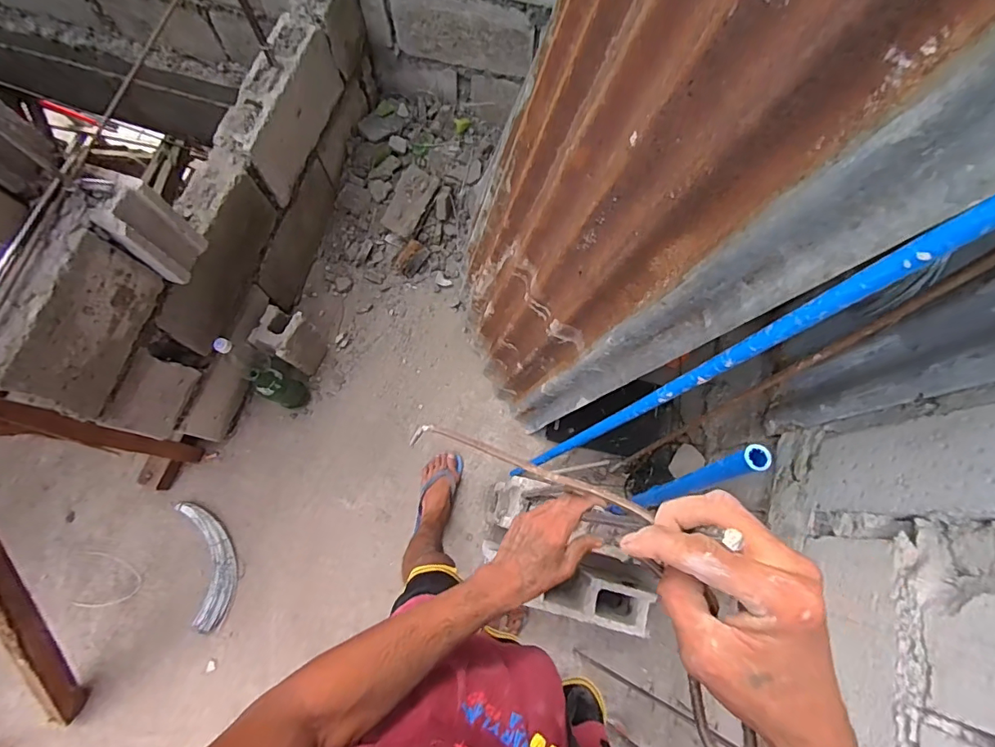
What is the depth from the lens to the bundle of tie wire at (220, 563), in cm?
129.4
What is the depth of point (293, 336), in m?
1.234
